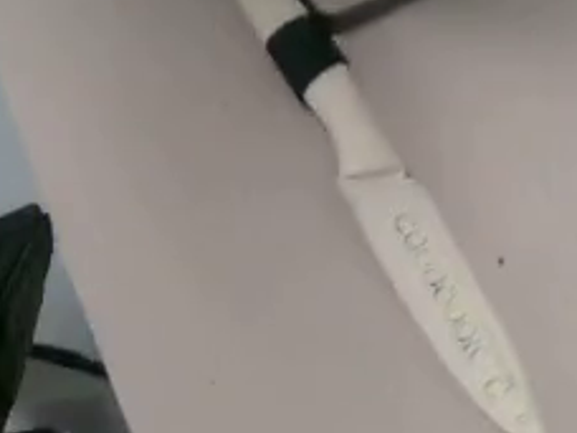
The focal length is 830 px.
The estimated depth of point (x=421, y=201) from the camera is 27.8 cm.
Going straight from point (x=421, y=191) to the knife near (x=431, y=279) covers 3.1 cm.
Point (x=261, y=155) and point (x=421, y=201) sit about 5.7 cm from each other.
From the viewpoint of this photo, the knife near (x=431, y=279) is 27.0 cm away.
In the comparison between point (x=401, y=170) and point (x=8, y=264), the closer to the camera is point (x=8, y=264).
The z-distance from the camera to point (x=261, y=155) is 29.0 cm.
The camera sees point (x=471, y=257) at a depth of 27.1 cm.
